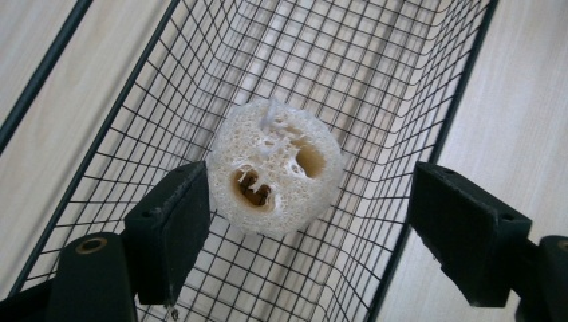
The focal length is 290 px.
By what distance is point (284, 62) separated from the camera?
8.67 inches

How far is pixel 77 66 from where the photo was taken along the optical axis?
22.0cm

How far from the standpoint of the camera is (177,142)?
0.212 m

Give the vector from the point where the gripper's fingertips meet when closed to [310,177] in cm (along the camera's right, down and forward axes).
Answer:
(0.2, 0.0, 2.0)

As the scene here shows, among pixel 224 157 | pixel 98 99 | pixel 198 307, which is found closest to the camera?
pixel 224 157

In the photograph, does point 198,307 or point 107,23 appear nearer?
point 198,307

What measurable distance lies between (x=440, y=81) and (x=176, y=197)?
215 millimetres

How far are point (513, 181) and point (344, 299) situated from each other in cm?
14.8

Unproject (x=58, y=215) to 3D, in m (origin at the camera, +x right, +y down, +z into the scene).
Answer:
(-0.105, 0.025, 0.133)

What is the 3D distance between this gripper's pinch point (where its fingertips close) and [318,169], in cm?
2.0

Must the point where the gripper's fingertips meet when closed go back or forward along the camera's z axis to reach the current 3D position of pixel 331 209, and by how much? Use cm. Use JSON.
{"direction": "forward", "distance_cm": 9.2}

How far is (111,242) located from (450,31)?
0.253 metres

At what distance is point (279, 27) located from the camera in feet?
0.735

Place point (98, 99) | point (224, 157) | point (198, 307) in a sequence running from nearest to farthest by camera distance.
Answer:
point (224, 157)
point (198, 307)
point (98, 99)

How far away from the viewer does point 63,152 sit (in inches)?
8.33

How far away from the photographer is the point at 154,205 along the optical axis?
6.9 cm

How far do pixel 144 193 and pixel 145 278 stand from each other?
15.4cm

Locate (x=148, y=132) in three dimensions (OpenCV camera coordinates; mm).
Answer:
(-100, -21, 213)

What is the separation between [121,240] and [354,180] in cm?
16.8

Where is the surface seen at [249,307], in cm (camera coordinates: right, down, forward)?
(-2.3, 9.9, 19.7)

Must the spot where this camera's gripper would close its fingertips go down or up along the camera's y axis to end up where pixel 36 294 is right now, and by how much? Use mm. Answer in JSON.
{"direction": "down", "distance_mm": 19}

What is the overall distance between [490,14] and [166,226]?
16.9 cm

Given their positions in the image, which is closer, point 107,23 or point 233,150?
point 233,150

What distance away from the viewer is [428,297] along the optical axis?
19.8cm

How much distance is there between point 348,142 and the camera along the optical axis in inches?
8.34

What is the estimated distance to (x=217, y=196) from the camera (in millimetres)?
129

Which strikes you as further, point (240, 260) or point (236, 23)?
point (236, 23)
